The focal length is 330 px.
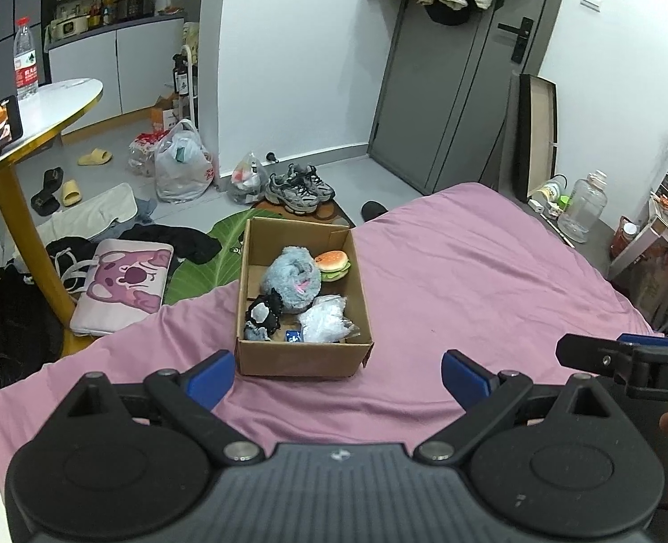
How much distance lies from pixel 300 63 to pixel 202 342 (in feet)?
4.122

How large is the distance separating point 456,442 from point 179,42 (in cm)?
241.9

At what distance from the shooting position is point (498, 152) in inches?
48.03

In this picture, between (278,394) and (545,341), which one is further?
(545,341)

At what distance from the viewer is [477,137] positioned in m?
1.271

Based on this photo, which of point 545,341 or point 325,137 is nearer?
point 545,341

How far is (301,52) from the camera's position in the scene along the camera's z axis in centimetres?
116.2

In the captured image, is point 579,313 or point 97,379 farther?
point 579,313

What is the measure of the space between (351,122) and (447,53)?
0.625m

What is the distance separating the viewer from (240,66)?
1.059 meters

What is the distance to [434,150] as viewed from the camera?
1.488 metres

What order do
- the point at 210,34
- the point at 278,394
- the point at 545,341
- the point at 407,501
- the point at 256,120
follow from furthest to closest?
the point at 256,120 → the point at 210,34 → the point at 545,341 → the point at 278,394 → the point at 407,501

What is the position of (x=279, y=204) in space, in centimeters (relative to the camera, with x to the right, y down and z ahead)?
(-23.0, -28.1, 137.1)

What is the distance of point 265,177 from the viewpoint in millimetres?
1314

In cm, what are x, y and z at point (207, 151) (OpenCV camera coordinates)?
(-56.8, -53.6, 134.4)

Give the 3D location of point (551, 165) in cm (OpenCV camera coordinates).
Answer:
(82.4, -40.4, 101.9)

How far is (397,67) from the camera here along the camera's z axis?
1430 millimetres

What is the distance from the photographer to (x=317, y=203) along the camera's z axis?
1.334m

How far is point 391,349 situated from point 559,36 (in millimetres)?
1267

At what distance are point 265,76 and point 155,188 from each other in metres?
0.663

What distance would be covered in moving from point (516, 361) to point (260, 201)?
1.184 m

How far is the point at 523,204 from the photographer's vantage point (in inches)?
34.99

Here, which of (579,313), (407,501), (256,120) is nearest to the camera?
(407,501)
